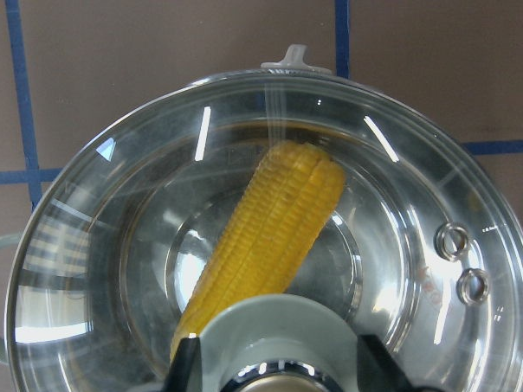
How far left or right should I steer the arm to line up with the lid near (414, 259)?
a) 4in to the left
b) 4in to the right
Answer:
b)
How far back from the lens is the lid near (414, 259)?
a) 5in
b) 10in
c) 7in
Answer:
b)
